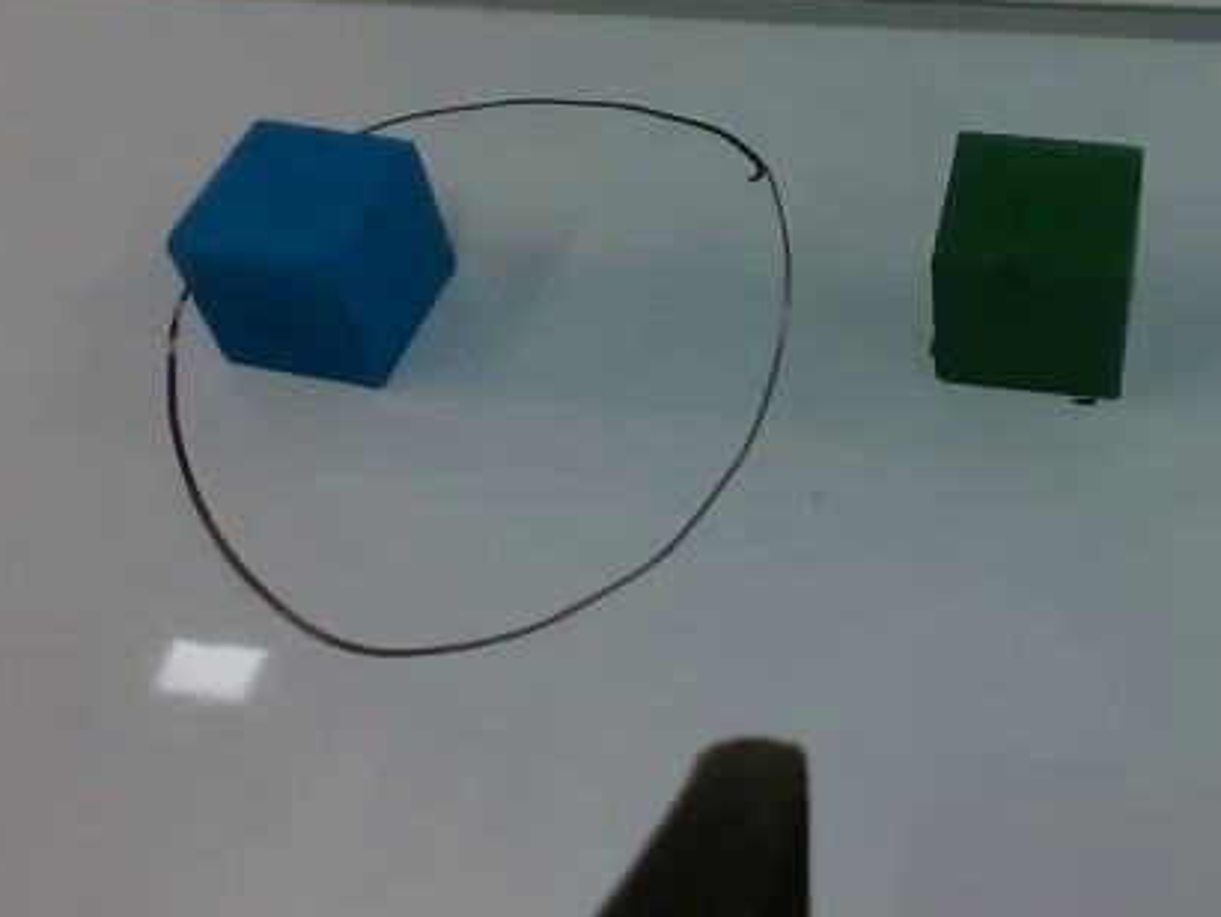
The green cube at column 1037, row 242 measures 4.9 centimetres across.
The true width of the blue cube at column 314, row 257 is 7.4 centimetres.
